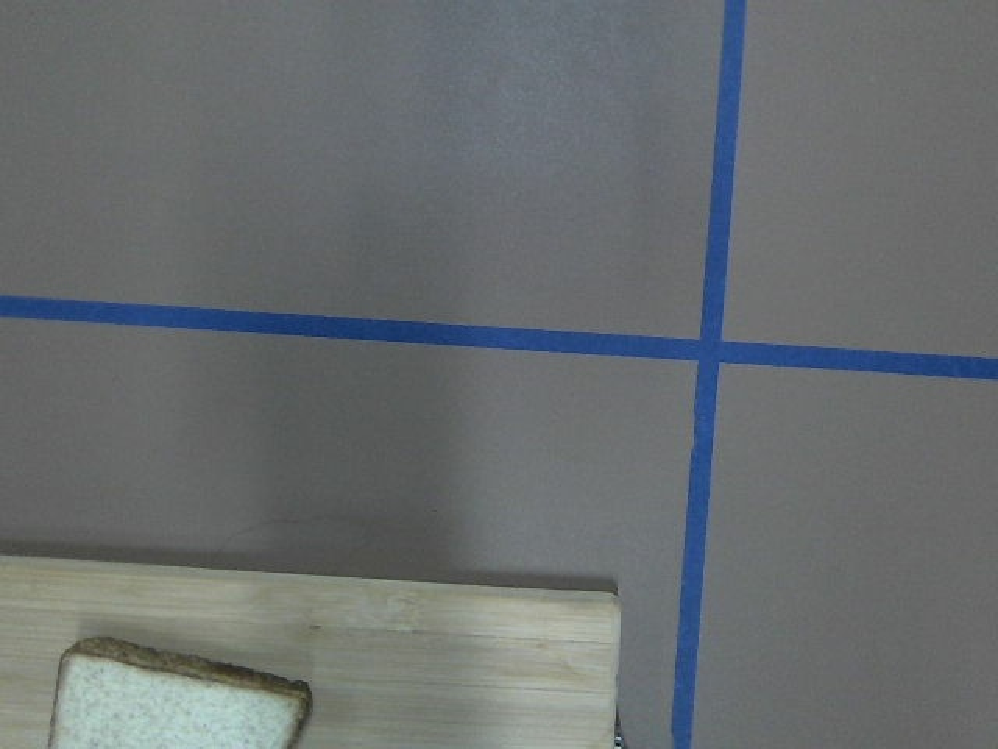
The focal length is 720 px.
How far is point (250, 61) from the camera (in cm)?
33.8
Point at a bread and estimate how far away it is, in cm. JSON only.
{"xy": [127, 695], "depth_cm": 31.4}
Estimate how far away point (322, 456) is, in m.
0.340
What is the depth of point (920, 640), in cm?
33.7
